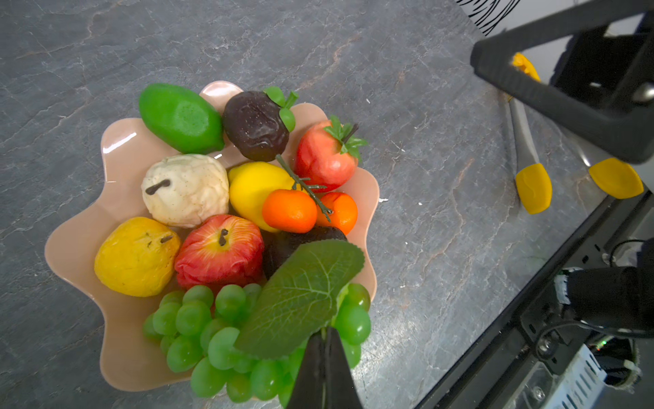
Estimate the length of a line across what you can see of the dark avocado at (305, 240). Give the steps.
Physical size ≈ 6.4 cm
Edges: (263, 261), (332, 227)
Size in the image = √((332 − 263)² + (261 − 227)²) = 77 px
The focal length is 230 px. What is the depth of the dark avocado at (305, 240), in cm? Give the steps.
Depth = focal length × physical size ÷ size in the image = 230 × 6.4 ÷ 77 = 19.1 cm
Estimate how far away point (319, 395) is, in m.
0.061
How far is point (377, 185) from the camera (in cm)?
22.3
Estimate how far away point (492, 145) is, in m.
0.372
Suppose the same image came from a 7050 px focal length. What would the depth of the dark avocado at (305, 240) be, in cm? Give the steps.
Depth = focal length × physical size ÷ size in the image = 7050 × 6.4 ÷ 77 = 586.0 cm
